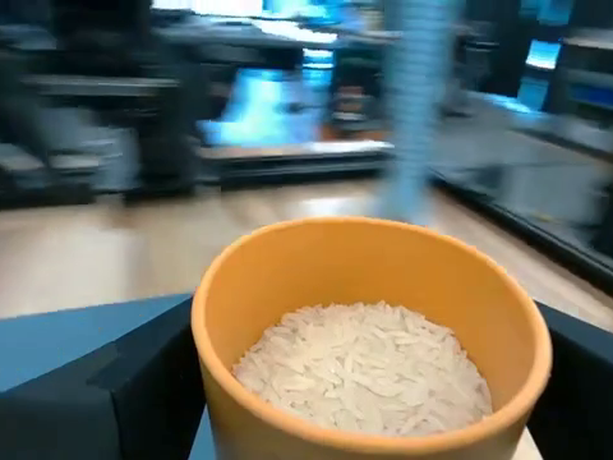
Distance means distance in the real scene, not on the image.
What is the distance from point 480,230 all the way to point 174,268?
0.332 m

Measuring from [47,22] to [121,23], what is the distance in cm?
3.9

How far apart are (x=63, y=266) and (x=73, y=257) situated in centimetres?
1.5

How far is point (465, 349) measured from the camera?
0.336 feet

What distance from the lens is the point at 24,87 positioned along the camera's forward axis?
236 mm

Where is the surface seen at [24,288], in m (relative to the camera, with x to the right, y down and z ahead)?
(-0.221, 0.046, 0.331)

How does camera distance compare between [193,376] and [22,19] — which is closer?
[193,376]

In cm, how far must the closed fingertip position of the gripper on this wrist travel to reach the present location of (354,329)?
0.7

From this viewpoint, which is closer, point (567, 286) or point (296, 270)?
point (296, 270)

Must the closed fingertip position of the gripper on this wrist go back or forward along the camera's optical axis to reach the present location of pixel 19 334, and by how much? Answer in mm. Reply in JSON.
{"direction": "forward", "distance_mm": 178}

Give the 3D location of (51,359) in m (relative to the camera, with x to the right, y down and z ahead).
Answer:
(-0.161, 0.082, 0.266)

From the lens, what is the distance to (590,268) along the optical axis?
38.0 cm

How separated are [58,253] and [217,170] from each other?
0.713ft

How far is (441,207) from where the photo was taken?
20.50 inches

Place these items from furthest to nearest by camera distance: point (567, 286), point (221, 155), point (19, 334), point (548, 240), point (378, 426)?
1. point (221, 155)
2. point (548, 240)
3. point (567, 286)
4. point (19, 334)
5. point (378, 426)

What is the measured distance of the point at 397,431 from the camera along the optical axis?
0.273 ft

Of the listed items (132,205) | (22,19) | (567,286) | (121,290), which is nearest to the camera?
(22,19)

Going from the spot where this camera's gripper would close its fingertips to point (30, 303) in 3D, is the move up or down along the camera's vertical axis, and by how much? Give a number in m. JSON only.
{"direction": "down", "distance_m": 0.036}

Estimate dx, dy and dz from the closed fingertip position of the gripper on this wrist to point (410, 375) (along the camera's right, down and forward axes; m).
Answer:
(0.010, 0.015, -0.013)

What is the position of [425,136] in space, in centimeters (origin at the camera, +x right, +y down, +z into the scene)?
(10.7, -8.4, 36.8)

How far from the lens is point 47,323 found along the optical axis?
29.6 centimetres

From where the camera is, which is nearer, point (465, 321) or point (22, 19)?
point (465, 321)

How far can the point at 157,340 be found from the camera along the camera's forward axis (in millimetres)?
75

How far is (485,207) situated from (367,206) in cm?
14.4

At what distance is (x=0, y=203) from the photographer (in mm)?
442

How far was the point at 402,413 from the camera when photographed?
0.285 feet

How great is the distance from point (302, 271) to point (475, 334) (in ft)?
0.154
